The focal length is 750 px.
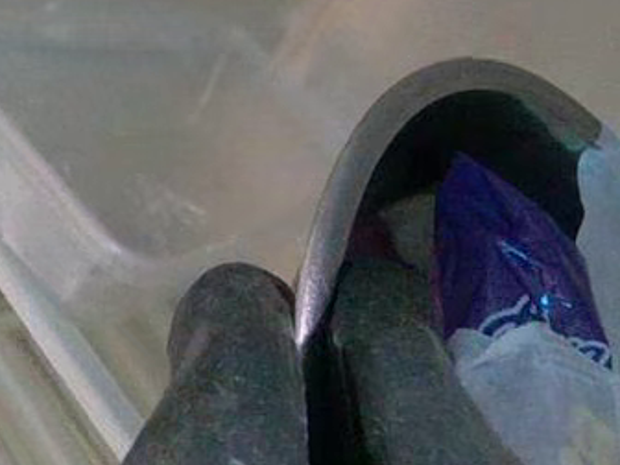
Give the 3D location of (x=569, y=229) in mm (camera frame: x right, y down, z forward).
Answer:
(49, 0, 146)

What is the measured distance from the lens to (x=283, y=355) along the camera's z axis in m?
0.070

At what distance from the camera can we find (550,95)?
0.151 meters

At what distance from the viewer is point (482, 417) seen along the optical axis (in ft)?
0.226

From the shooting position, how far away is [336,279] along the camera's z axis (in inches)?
3.48

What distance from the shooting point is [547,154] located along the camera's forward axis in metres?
0.151

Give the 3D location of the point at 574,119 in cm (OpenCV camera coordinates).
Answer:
(5.2, -2.2, 15.5)

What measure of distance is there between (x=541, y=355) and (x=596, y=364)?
0.013 metres

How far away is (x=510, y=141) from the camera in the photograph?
148 millimetres

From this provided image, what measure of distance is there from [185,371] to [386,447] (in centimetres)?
1.9

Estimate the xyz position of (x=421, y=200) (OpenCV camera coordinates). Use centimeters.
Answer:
(1.9, -0.6, 13.5)

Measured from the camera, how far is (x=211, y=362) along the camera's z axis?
6.7 centimetres

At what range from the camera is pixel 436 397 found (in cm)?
6.7

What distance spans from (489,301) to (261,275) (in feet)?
0.155

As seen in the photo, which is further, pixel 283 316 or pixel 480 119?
pixel 480 119

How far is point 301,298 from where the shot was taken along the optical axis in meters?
0.085

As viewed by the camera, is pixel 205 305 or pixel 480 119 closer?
pixel 205 305

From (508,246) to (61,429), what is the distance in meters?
0.305
